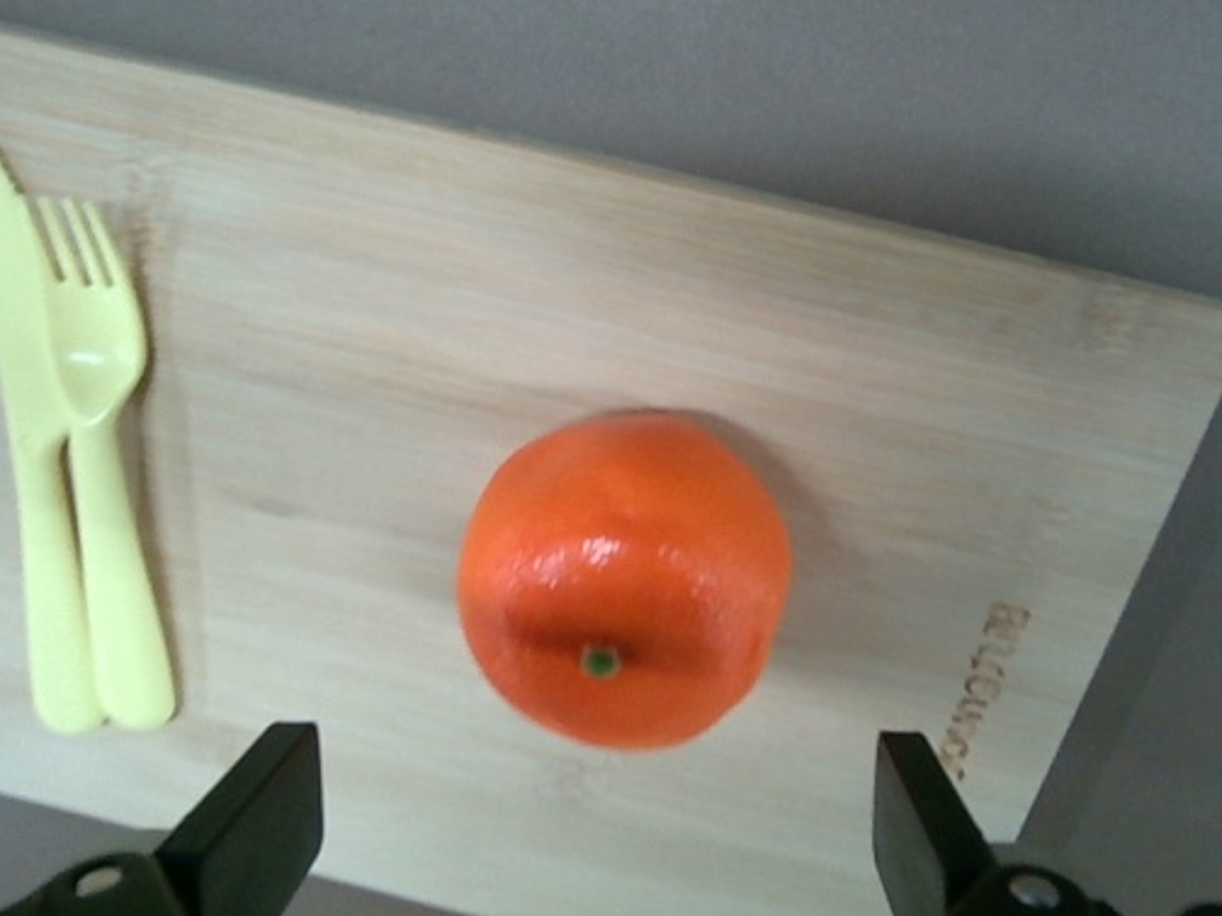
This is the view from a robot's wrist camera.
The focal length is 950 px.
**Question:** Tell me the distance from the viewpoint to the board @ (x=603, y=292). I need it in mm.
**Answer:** 225 mm.

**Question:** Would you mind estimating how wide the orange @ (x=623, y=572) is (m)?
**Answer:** 0.073 m.

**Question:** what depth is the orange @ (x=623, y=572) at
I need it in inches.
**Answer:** 7.4 in.

